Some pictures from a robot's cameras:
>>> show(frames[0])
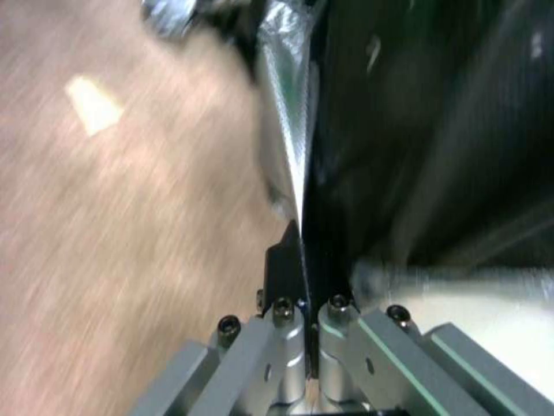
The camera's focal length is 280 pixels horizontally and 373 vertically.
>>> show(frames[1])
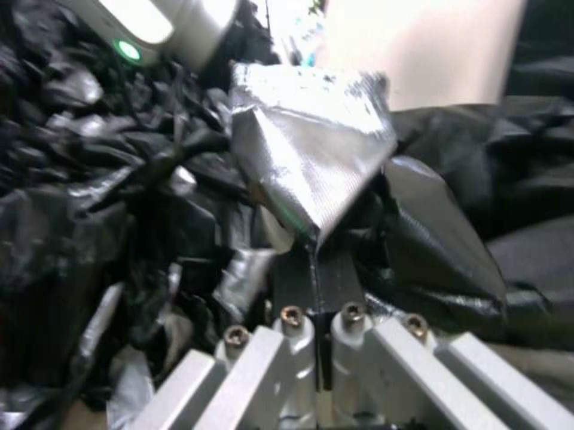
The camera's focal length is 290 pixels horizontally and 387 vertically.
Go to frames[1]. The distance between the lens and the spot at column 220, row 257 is 608 mm.
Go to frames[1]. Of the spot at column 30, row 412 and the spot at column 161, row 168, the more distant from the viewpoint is the spot at column 161, row 168.
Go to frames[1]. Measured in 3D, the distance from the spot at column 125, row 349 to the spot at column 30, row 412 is 121 mm.
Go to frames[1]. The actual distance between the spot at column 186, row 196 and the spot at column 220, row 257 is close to 117 mm.
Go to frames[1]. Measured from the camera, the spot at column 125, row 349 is 440 mm away.
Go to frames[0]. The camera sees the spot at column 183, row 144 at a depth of 351 mm.
